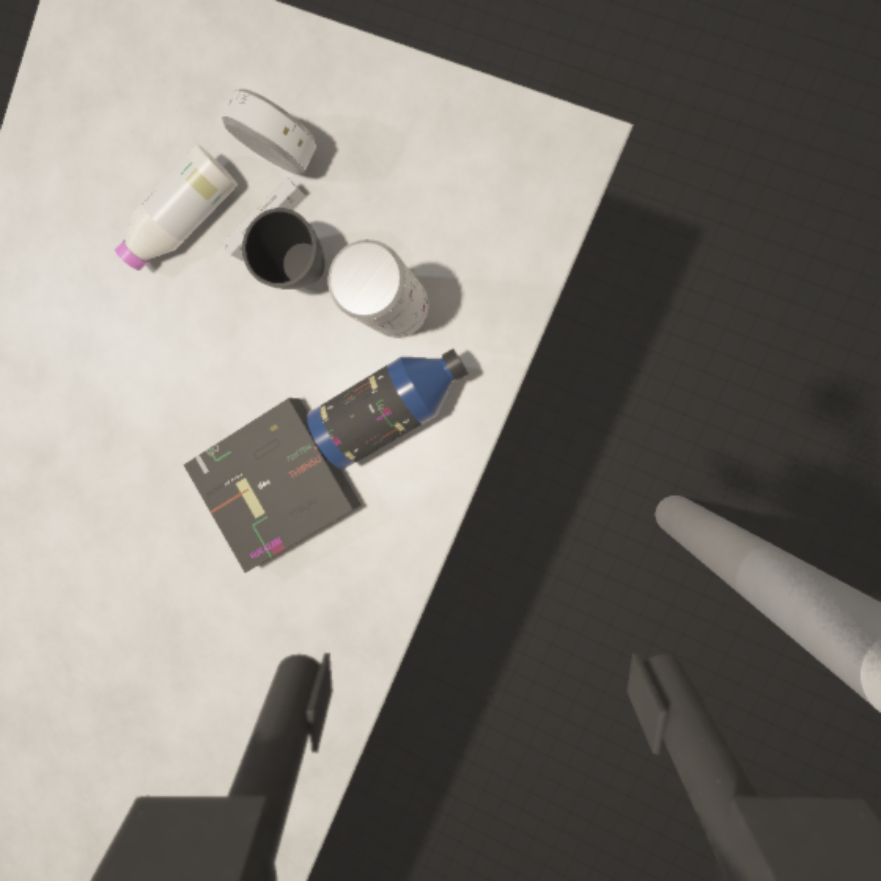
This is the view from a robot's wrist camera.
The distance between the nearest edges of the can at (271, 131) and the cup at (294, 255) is 4.7 centimetres.
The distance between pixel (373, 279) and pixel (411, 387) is 10.4 centimetres.
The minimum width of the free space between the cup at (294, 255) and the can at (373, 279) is 4.2 centimetres.
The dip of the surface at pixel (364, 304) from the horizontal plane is 0°.
